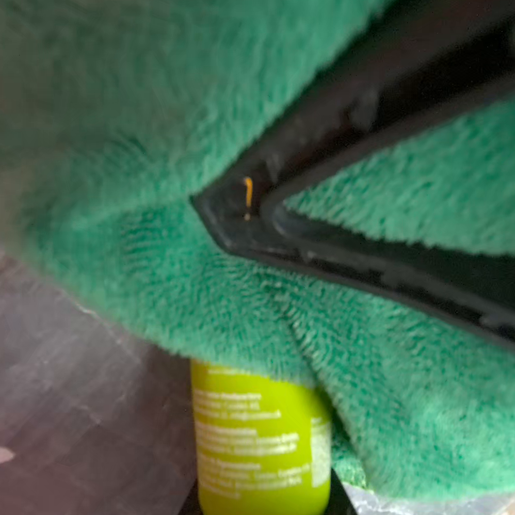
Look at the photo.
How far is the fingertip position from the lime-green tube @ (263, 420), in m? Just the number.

0.034

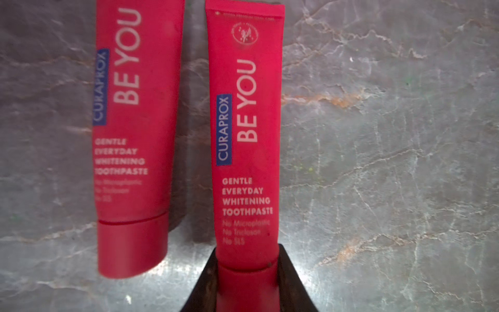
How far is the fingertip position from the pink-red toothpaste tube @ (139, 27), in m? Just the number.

0.117

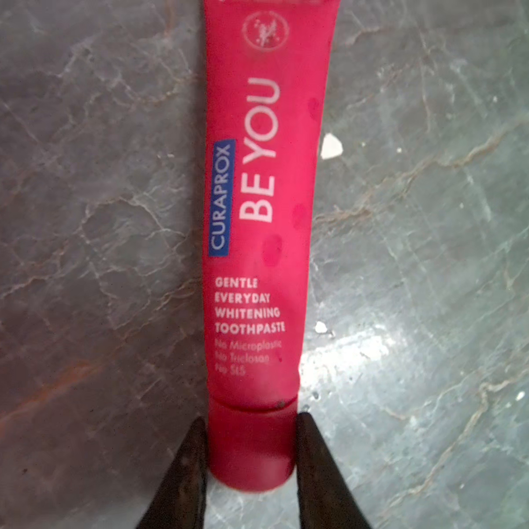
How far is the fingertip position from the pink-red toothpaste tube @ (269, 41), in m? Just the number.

0.112

